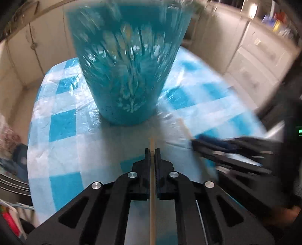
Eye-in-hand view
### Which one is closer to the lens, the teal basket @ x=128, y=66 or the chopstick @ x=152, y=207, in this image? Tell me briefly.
The teal basket.

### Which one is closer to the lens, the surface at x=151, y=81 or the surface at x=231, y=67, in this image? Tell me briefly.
The surface at x=151, y=81.

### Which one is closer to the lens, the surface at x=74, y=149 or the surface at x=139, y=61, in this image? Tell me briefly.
The surface at x=139, y=61.

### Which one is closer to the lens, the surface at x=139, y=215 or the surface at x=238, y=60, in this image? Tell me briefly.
The surface at x=139, y=215.

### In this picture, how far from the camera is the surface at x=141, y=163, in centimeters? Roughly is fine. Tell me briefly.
The surface at x=141, y=163 sits about 9 centimeters away.

